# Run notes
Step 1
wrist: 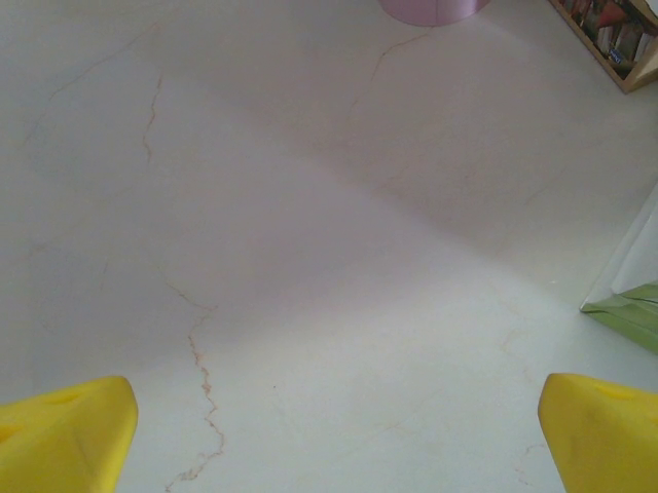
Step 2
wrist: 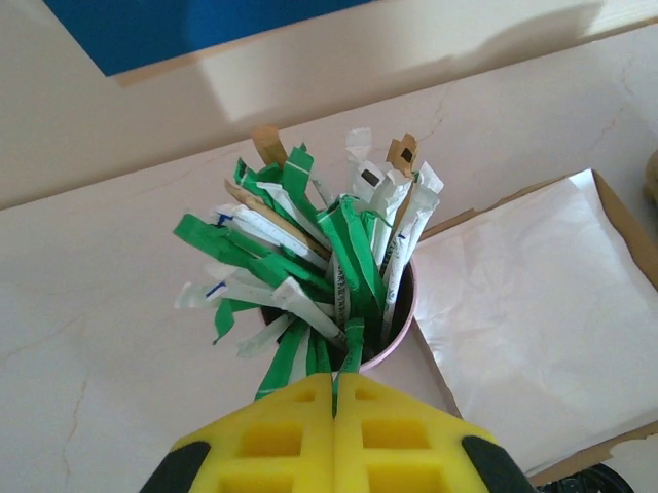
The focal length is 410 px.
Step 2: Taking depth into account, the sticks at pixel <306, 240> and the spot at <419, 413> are 18.5 centimetres apart.
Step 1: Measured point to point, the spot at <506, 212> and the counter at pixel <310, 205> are 14.0 centimetres apart.
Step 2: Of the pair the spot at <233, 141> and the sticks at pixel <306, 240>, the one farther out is the spot at <233, 141>.
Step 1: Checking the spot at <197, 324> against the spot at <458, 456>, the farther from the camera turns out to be the spot at <197, 324>.
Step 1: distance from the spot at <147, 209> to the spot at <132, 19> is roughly 21.7 centimetres
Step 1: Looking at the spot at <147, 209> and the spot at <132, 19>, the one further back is the spot at <132, 19>.
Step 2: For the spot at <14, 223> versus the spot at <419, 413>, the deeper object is the spot at <14, 223>.
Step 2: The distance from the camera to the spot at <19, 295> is 42.9 centimetres.
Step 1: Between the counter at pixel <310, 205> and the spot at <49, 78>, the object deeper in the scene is the spot at <49, 78>.
